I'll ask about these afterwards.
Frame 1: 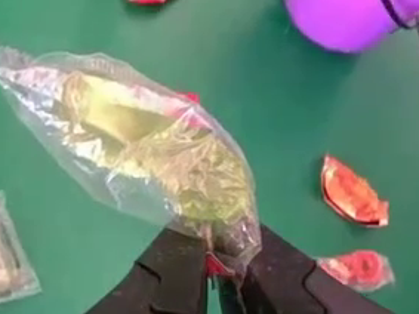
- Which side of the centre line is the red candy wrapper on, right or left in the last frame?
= right
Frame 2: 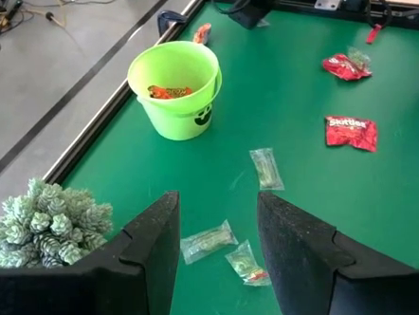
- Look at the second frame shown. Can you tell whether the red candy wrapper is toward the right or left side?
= right
